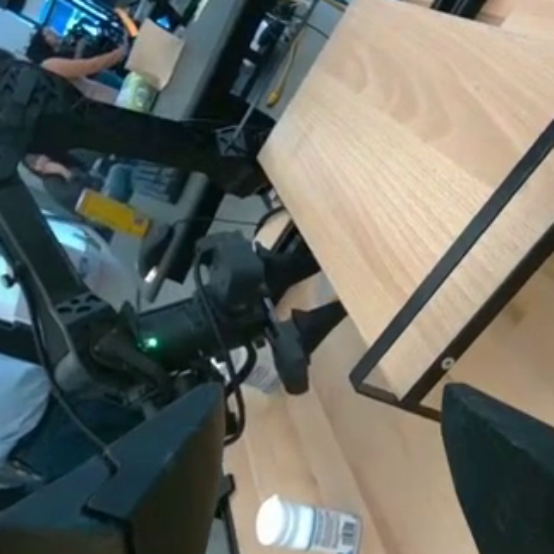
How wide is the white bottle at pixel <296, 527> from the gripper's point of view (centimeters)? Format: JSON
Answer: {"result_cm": 3.7}
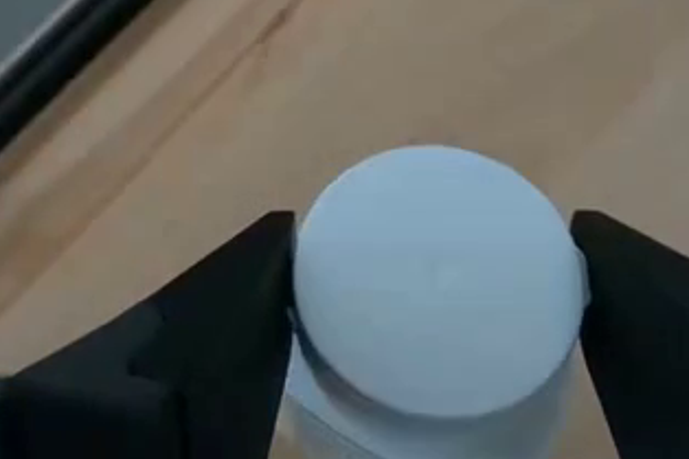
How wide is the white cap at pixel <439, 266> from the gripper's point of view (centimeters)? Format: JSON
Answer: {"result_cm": 3.6}
